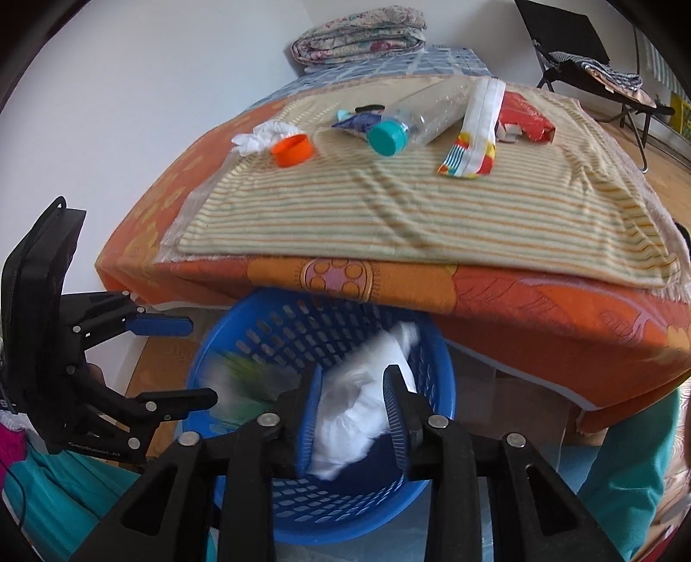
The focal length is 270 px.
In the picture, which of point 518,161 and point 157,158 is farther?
point 157,158

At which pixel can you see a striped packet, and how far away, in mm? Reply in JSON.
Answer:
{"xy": [475, 130], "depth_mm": 195}

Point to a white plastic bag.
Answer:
(363, 407)

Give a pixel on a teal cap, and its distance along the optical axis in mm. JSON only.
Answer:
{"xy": [389, 136], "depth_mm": 194}

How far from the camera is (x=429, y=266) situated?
0.543 ft

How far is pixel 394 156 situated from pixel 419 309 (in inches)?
6.33

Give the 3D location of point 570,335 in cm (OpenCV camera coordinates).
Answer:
(13.9, 2.2, 12.2)

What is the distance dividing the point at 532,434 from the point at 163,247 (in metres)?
0.61

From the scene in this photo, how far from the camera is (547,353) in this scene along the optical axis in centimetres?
18.6

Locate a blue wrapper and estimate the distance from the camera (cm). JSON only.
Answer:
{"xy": [356, 121], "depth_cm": 25.8}

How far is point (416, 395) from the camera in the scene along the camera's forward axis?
0.305 feet

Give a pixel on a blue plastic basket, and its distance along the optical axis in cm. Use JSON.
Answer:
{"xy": [445, 375], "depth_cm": 17.6}

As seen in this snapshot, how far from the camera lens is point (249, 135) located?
0.29m

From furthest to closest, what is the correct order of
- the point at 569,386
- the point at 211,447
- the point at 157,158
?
1. the point at 157,158
2. the point at 569,386
3. the point at 211,447

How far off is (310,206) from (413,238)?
0.335 ft

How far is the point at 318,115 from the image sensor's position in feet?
1.17

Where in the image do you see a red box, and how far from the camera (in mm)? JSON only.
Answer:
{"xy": [525, 117], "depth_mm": 196}

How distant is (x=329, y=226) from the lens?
20.5 cm

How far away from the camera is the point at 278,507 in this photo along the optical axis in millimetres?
187

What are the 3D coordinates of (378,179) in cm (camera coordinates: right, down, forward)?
(2.7, -10.7, 21.6)

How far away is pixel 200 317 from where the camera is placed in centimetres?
66.7

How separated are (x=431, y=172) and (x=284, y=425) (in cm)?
21.9

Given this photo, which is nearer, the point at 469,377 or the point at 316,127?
the point at 316,127
